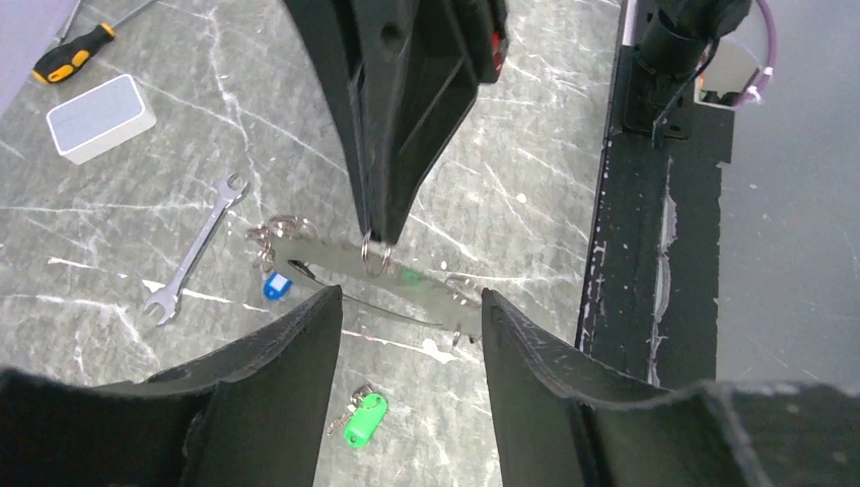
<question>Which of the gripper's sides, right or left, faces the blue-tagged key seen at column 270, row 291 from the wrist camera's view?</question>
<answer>left</answer>
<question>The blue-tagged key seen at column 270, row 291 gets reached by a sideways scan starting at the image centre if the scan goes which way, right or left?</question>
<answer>left</answer>
